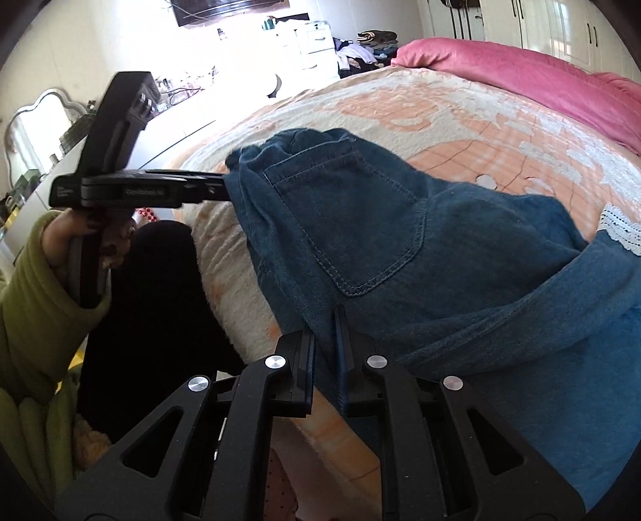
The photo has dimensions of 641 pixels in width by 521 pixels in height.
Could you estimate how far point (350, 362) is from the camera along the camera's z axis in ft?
0.247

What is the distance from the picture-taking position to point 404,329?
11.5 cm

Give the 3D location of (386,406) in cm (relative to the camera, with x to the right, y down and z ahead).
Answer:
(1.8, 4.0, 5.5)

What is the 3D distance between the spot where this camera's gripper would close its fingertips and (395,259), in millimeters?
55

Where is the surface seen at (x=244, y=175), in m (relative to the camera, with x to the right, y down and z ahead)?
(-0.051, -0.055, 0.156)

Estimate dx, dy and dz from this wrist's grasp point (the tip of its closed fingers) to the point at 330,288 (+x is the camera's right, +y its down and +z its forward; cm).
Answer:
(0.4, -1.9, 0.1)

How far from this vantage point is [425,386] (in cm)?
6.6

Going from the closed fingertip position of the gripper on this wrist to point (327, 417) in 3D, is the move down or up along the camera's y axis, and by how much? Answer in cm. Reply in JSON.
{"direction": "down", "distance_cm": 5.9}

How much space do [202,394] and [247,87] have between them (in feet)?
5.076

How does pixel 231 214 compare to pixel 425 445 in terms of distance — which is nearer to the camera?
pixel 425 445

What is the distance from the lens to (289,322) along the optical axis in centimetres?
12.8

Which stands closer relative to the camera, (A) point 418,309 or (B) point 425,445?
(B) point 425,445

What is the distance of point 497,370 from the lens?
0.087 meters

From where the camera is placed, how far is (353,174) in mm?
176

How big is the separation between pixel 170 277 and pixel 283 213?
0.536ft

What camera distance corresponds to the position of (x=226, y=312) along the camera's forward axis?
7.77 inches

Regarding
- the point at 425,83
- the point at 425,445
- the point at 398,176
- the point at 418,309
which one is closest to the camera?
the point at 425,445

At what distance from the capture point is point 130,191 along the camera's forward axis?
11.9 cm

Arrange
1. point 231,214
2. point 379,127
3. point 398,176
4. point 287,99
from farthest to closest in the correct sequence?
point 287,99, point 379,127, point 231,214, point 398,176

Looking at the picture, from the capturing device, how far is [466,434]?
0.040 meters

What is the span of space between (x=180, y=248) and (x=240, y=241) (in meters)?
0.087

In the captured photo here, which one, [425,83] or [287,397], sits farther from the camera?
[425,83]

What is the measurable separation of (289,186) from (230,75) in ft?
4.876

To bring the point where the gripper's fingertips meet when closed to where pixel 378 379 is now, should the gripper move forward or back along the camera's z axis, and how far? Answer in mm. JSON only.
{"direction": "back", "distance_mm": 62}

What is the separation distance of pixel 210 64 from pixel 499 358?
5.632ft

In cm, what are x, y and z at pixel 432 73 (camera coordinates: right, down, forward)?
(33.4, -54.7, 53.0)

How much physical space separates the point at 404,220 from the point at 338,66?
176.1cm
